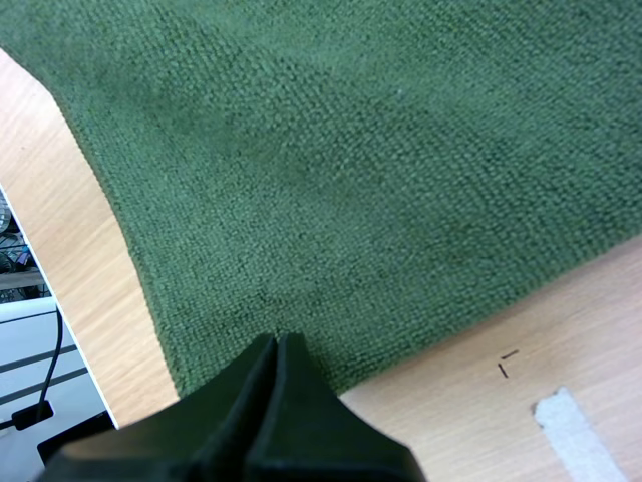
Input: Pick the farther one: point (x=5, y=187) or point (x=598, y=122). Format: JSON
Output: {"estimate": "point (x=5, y=187)"}
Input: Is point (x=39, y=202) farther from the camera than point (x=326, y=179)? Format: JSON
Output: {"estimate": true}
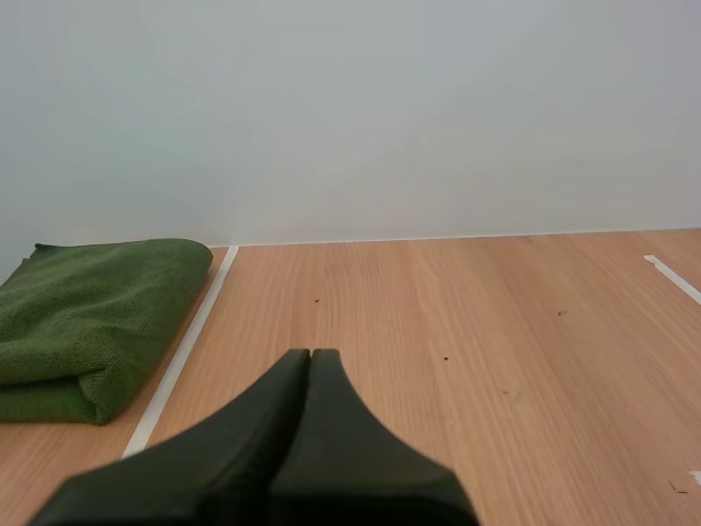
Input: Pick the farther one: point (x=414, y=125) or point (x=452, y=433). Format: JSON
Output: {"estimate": "point (x=414, y=125)"}
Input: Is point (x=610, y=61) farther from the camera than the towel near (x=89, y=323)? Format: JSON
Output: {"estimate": true}
